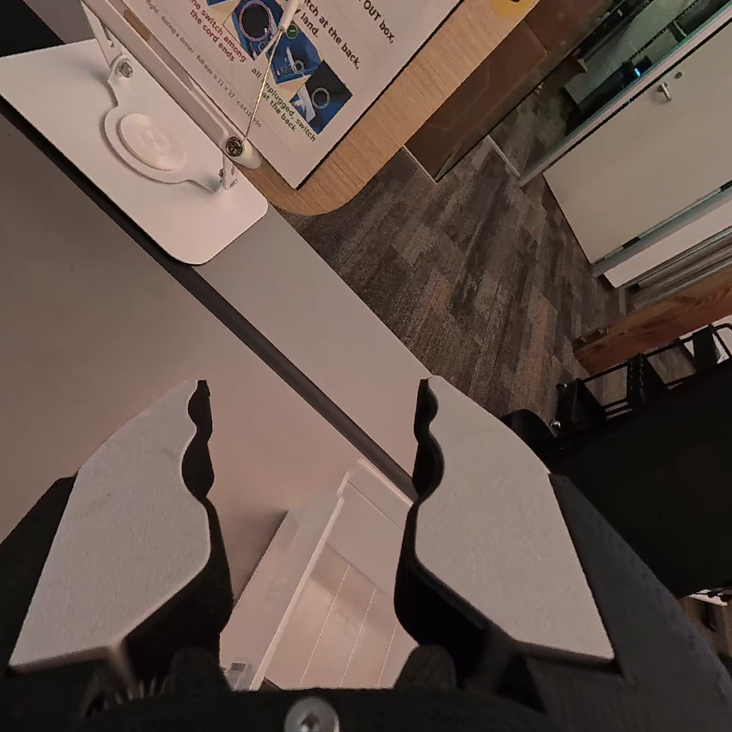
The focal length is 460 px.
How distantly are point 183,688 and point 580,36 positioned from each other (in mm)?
2717

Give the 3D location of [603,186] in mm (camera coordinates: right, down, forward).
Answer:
(1810, -1368, 3969)

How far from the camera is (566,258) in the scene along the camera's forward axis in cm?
373.6

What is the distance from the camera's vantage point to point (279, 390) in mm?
426

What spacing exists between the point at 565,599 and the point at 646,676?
0.040 ft

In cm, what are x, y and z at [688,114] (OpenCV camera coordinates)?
(216.1, -168.4, 359.5)

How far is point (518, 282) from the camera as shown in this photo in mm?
2894

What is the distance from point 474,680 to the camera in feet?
0.214

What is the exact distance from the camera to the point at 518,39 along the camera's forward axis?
7.348ft

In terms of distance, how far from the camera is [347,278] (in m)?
1.804

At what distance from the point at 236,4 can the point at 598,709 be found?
369mm

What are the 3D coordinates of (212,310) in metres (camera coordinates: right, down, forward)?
(-0.143, -0.049, 0.413)

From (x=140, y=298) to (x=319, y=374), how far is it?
183 mm

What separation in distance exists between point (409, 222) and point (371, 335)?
1.892m

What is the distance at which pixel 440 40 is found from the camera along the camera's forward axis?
30.0cm

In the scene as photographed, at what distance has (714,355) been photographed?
1983 millimetres

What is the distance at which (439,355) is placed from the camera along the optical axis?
197.8 centimetres

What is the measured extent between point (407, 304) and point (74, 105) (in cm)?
163.9
